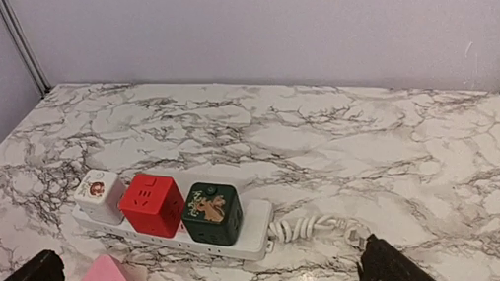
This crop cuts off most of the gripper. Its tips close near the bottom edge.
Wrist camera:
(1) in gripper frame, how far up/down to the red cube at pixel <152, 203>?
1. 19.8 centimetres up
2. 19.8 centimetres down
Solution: 2.
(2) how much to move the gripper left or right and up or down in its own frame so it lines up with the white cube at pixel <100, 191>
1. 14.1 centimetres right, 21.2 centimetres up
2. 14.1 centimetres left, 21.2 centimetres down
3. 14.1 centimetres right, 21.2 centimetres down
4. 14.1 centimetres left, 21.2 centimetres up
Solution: 2.
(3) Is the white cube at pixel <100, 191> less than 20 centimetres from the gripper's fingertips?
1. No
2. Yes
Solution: 1.
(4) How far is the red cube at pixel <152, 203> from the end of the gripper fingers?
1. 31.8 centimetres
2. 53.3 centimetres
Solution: 1.
